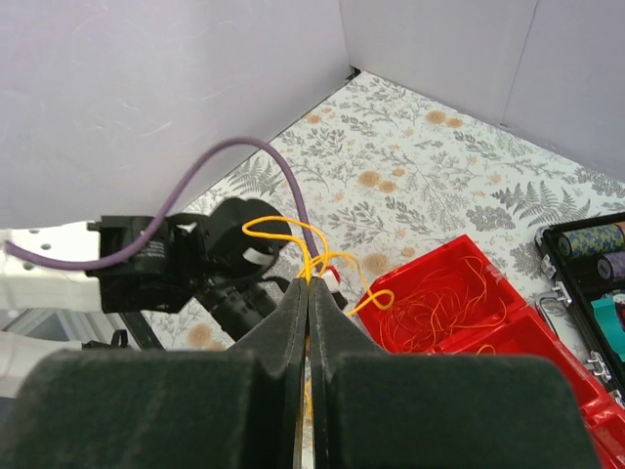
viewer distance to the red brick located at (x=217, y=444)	Not in this picture
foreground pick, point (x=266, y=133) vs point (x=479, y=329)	Point (x=479, y=329)
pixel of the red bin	(x=415, y=264)
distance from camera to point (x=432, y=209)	26 inches
